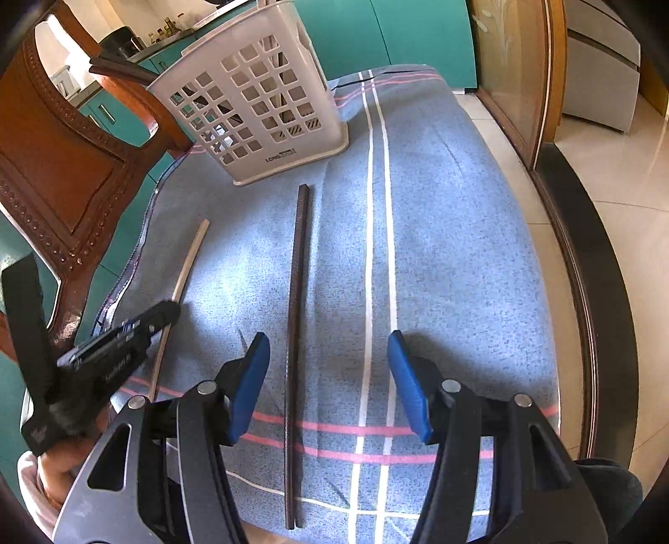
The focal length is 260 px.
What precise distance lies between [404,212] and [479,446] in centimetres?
13.6

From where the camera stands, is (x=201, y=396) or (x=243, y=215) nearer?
(x=201, y=396)

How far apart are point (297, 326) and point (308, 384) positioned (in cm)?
3.5

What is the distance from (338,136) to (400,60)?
1125mm

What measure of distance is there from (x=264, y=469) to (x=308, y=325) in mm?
90

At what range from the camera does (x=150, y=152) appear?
0.911 ft

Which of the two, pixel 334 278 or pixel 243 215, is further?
pixel 243 215

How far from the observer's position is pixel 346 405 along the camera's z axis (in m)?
0.114

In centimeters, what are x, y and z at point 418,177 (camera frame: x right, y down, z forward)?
(6.1, -6.5, 16.2)

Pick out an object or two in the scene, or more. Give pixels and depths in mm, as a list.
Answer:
- holder (251, 96): 172 mm
- dark chopstick (297, 314): 151 mm

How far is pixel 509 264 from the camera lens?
10.6 cm

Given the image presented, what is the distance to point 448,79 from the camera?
35.30 inches

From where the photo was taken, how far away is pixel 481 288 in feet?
0.360

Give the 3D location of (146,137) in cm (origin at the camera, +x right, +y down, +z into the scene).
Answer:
(-66.9, -49.1, 65.8)

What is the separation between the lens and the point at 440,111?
185mm

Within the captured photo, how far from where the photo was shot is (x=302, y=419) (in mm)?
118

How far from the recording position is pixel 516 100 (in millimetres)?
574

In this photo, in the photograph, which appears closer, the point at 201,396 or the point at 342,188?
the point at 201,396
